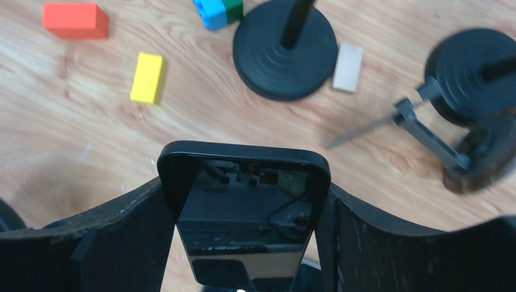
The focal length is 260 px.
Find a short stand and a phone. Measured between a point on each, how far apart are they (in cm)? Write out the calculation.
Short stand: pixel (285, 48), depth ≈ 26.5 cm
Phone: pixel (246, 191), depth ≈ 11.7 cm
Offset across the image ≈ 12.4 cm
Depth offset = 26.5 − 11.7 = 14.8 cm
Total distance = √(offset across the image² + depth offset²) = √(12.4² + 14.8²) = 19.3 cm
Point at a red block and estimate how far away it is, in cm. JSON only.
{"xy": [74, 20], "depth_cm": 25.3}
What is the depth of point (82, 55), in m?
0.276
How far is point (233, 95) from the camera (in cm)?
28.0
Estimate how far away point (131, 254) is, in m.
0.091
